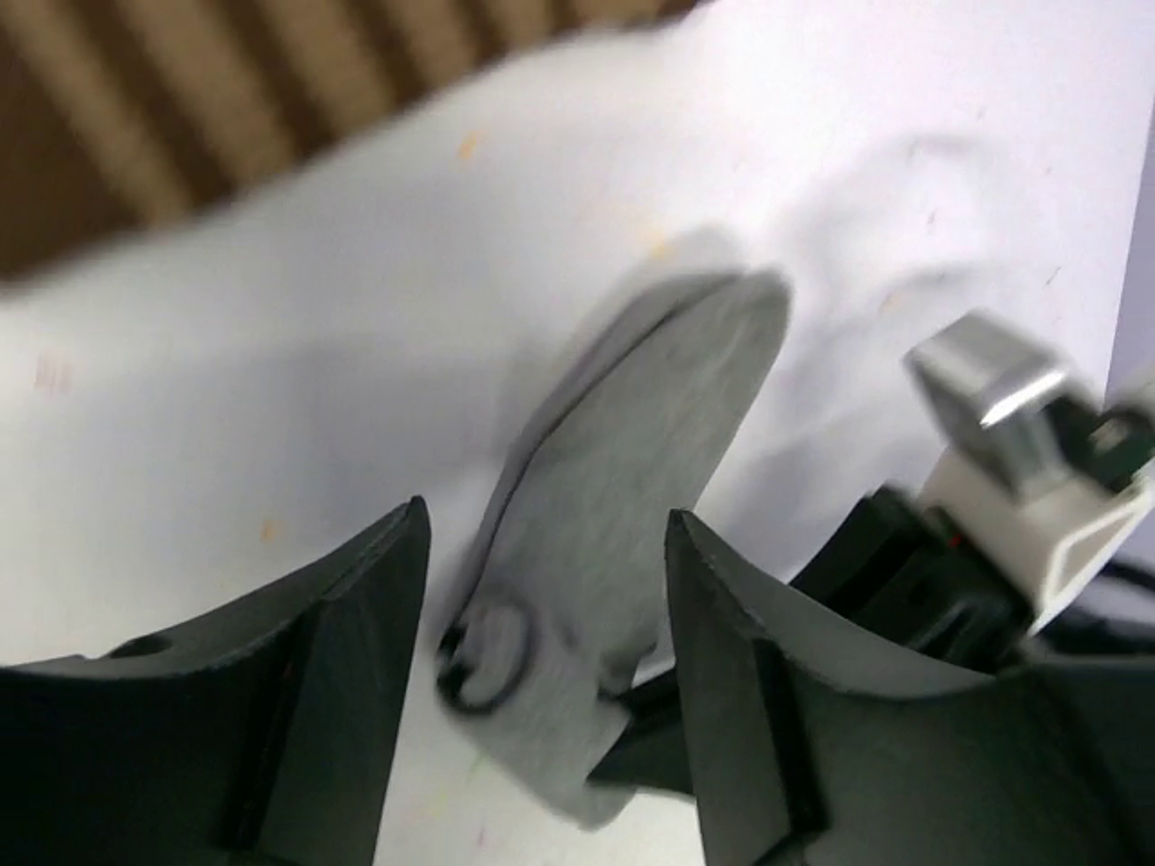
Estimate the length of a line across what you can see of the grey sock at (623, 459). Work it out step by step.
Real span: about 16.5 cm
Edge pixels: (516, 776), (683, 282)
Apparent span = sqrt((683 - 516)^2 + (776 - 282)^2) = 521 px
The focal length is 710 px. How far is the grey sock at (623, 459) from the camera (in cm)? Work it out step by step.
Distance from the camera = focal length * real span / apparent span = 710 * 16.5 / 521 = 22.5 cm
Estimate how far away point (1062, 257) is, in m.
0.41
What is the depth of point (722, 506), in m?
0.27
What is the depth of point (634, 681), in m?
0.26
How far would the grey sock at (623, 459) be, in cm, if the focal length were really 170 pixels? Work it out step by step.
Distance from the camera = focal length * real span / apparent span = 170 * 16.5 / 521 = 5.4 cm
